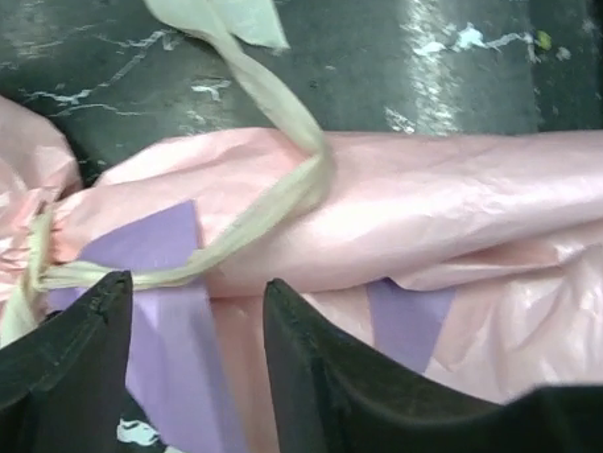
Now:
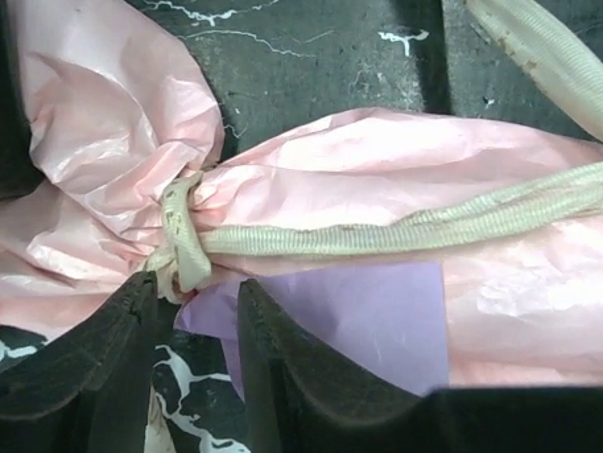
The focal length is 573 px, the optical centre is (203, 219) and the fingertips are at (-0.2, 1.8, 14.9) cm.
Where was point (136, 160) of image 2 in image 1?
[12, 205]
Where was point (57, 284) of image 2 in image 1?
out of view
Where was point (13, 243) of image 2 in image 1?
out of view
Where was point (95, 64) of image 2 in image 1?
out of view
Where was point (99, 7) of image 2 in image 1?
out of view
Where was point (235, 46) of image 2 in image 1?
[92, 115]
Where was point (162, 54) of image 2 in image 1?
[32, 131]
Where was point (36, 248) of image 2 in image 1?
out of view
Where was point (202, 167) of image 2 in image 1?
[55, 201]
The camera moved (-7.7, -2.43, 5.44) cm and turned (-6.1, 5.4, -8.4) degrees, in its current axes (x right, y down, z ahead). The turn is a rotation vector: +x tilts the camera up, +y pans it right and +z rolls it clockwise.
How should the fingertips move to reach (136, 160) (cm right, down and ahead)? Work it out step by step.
Match in image 1: (12, 205)
Lens distortion: small
Without the rotation = (12, 205) rotated by (6.1, -5.4, 8.4) degrees = (-44, 109)
Disparity in x = -44 − 136 = -180 px
Pixels from centre = -44 − 203 = -247 px
Depth = (focal length × move right − pixels from centre × move ahead) / disparity = (573 × (-7.7) − (-247) × 5.44) / (-180) = (-4412.1 − (-1343.68)) / (-180) = -3068.42 / (-180) = 17.0 cm
Right of the camera = (x − centre x) × depth / focal length = (136 − 203) × 17.0 / 573 = -2.0 cm
Down from the camera = (y − centre y) × depth / focal length = (160 − 219) × 17.0 / 573 = -1.8 cm
Offset = (right, down, depth) − fingertips = (-2.0, -1.8, 17.0) − (-0.2, 1.8, 14.9) = (-1.8, -3.6, 2.1) cm
Between the fingers? no
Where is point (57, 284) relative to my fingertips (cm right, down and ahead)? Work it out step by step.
Match in image 1: out of view, so can't triangulate
Depth by eye ≈ 16.8 cm
Right of the camera = (x − centre x) × depth / focal length = (57 − 203) × 16.8 / 573 = -4.3 cm
Down from the camera = (y − centre y) × depth / focal length = (284 − 219) × 16.8 / 573 = 1.9 cm
Offset = (right, down, depth) − fingertips = (-4.3, 1.9, 16.8) − (-0.2, 1.8, 14.9) = (-4.1, 0.1, 1.9) cm
Between the fingers? maybe
